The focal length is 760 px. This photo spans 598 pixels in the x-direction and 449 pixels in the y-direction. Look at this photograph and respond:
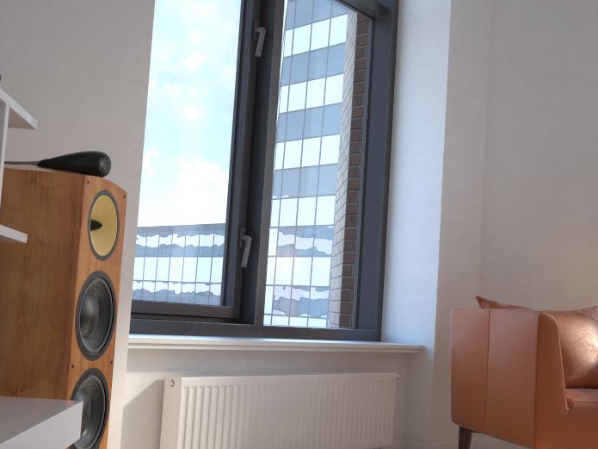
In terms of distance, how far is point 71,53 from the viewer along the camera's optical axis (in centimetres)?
243

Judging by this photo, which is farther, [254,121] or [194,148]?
[254,121]

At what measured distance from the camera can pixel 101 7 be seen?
2517 mm

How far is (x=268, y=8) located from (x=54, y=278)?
90.9 inches

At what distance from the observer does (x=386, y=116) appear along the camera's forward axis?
433 cm

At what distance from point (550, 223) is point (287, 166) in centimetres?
163

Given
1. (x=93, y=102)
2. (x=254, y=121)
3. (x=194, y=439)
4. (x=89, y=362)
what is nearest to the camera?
(x=89, y=362)

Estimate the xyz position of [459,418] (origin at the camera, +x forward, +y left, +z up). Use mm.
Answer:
(3530, -747, -900)

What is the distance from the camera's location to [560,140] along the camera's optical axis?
4500 mm

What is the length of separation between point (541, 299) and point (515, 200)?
58cm

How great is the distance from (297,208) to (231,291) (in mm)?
649

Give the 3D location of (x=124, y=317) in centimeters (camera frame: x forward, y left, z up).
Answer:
(254, 59, -31)

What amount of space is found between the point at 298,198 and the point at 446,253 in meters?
0.86

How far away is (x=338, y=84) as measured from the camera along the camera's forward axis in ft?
13.8

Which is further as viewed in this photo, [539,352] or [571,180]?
[571,180]

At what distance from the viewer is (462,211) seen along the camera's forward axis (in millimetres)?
4249

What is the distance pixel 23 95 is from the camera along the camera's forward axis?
7.54 feet

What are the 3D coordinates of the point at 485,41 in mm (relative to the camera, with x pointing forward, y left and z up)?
(4500, -1079, 1053)

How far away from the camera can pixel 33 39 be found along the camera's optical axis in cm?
233

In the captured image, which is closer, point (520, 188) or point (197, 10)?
point (197, 10)

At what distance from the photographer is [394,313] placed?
4.19 metres

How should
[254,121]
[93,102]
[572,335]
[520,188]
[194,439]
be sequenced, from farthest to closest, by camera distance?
1. [520,188]
2. [254,121]
3. [572,335]
4. [194,439]
5. [93,102]

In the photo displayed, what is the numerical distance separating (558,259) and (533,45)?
4.14 ft
